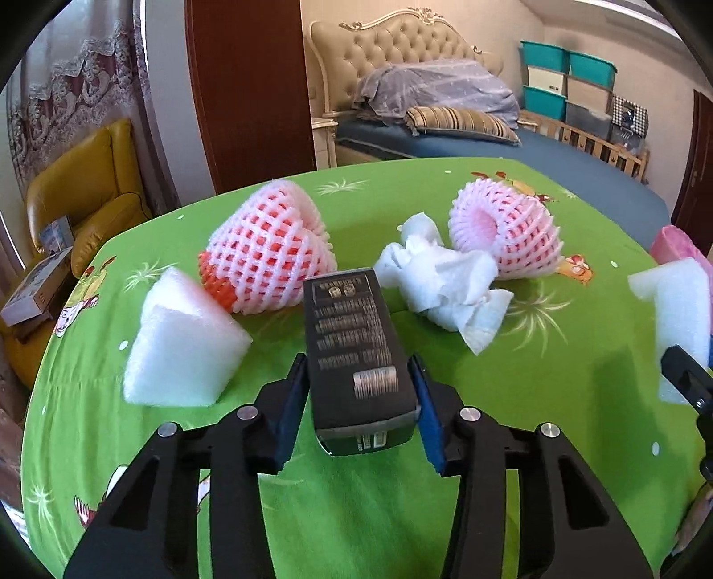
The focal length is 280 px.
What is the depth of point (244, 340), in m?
0.137
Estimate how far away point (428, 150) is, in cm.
106.8
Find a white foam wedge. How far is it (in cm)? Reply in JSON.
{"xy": [183, 352], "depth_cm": 10.3}
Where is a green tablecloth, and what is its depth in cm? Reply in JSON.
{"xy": [366, 512], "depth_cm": 9.6}
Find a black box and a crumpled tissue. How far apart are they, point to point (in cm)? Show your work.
Black box: at (357, 339), depth: about 11.7 cm
Crumpled tissue: at (446, 281), depth: about 13.5 cm
Difference across the image: about 5.2 cm
Depth difference = 13.5 - 11.7 = 1.8 cm
Straight-line distance = sqrt(difference across the image^2 + depth difference^2) = sqrt(5.2^2 + 1.8^2) = 5.5 cm
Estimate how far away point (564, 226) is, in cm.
26.1
